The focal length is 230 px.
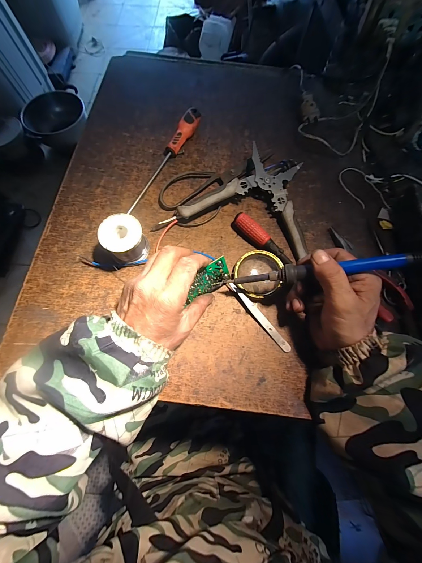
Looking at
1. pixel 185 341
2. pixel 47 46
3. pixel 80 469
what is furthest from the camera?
pixel 47 46

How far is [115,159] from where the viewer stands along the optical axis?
1.261 feet

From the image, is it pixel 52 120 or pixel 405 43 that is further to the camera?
pixel 52 120

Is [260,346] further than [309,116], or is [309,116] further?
[309,116]

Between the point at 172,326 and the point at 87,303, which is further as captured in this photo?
the point at 87,303

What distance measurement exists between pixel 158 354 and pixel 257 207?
0.863 feet

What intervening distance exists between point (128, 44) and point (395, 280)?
9.272 feet

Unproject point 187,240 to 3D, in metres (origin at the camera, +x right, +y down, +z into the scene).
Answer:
(-0.035, -0.061, 0.343)

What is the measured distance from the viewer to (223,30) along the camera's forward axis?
5.078ft

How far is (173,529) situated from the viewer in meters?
0.293

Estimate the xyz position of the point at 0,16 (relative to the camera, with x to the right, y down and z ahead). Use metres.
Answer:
(-1.128, -1.416, 1.243)

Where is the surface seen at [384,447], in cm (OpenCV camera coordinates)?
(17.0, 16.3, 22.7)

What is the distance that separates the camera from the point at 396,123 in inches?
16.57

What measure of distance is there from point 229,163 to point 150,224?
0.173 metres

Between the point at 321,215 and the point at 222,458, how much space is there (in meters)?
0.499

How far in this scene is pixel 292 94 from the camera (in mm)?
468

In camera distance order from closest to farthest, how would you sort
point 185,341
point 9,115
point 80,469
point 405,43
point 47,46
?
point 80,469
point 185,341
point 405,43
point 9,115
point 47,46

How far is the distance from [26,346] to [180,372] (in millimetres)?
195

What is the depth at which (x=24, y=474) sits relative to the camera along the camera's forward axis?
0.201 m

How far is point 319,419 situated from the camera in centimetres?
26.6

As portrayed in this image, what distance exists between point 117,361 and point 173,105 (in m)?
0.456

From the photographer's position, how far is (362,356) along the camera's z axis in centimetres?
22.8

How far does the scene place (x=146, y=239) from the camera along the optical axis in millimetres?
339
